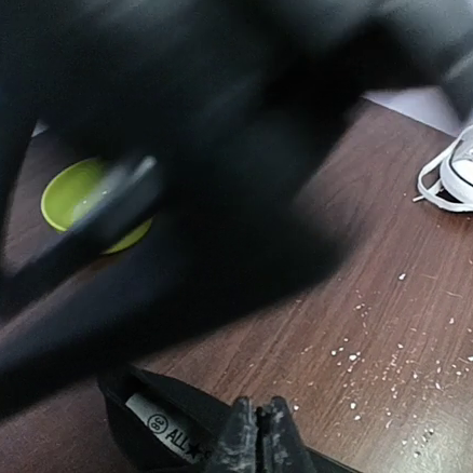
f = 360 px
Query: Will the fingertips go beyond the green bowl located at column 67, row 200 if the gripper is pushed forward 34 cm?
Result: Yes
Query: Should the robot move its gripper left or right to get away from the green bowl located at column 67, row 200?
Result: Right
